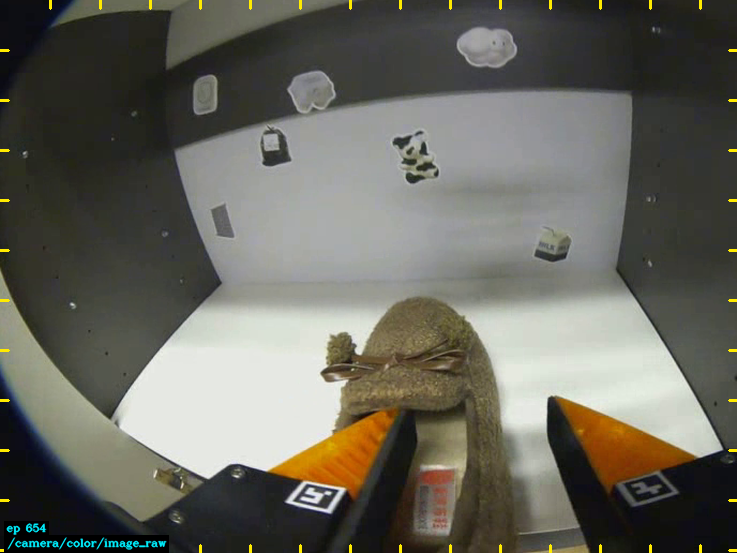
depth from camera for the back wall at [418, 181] 30.8 centimetres.
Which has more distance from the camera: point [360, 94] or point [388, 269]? Point [388, 269], by depth.
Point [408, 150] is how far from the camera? Looks like 29.1 centimetres.
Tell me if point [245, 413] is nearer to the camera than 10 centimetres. No.
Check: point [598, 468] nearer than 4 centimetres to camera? No.
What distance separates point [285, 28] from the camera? 24.1 centimetres.
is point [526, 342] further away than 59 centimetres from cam No.
